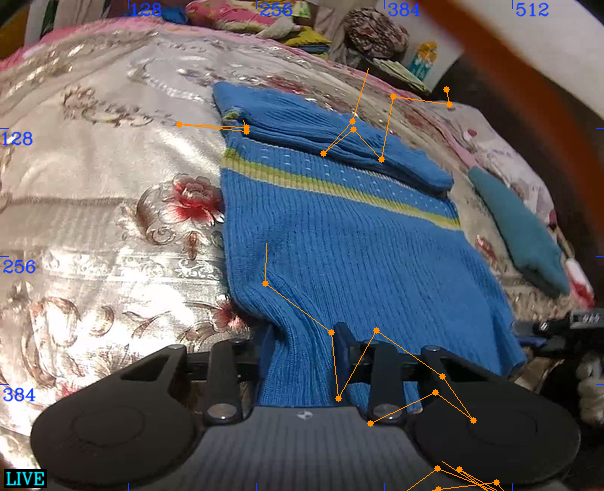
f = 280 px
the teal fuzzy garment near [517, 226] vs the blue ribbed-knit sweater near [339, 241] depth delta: 22.1 cm
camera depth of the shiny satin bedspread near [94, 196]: 15.8 cm
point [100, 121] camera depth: 19.6 cm
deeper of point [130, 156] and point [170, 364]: Point [130, 156]
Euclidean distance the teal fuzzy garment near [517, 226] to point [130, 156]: 62.8 cm
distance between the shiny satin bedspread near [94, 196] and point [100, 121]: 10.9 cm
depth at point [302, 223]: 21.9 cm
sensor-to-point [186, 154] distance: 21.7 cm
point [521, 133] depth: 92.8 cm
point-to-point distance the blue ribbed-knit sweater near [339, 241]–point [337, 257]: 1.6 cm
